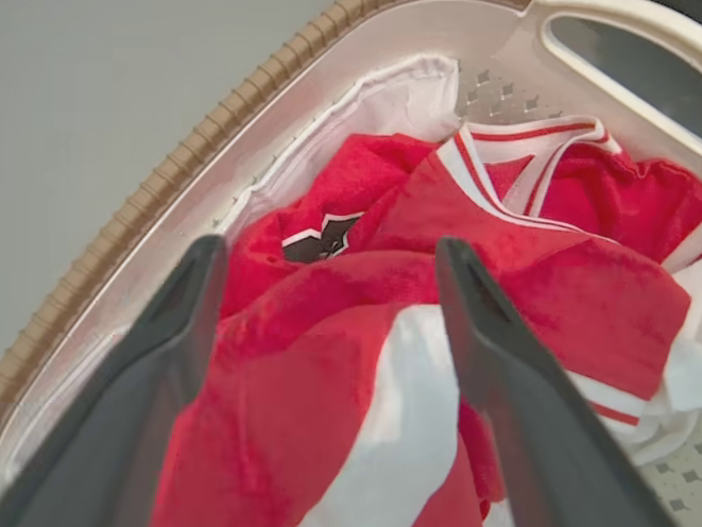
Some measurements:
How far does the camera sit from the clothing at pixel x=572, y=284?
20.9cm

How much greater is the camera distance to the spot at pixel x=328, y=170 than to the basket at pixel x=232, y=125?
5.2cm

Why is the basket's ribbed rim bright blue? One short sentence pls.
The ribbed rim is tan, not blue.

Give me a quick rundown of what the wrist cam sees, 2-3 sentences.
The gripper's two dark fingers are over a pale plastic basket with perforated sides and a tan ribbed rim. Inside is a crumpled pile of red and white fabric, including a piece with striped trim. A plain grey surface fills the upper left.

Say which is more distant from the camera: the spot at pixel x=343, y=522 or the spot at pixel x=323, y=290.
the spot at pixel x=323, y=290

Does the spot at pixel x=684, y=156 or the spot at pixel x=237, y=493 sit farther from the camera?
the spot at pixel x=684, y=156

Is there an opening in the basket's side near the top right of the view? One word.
Yes

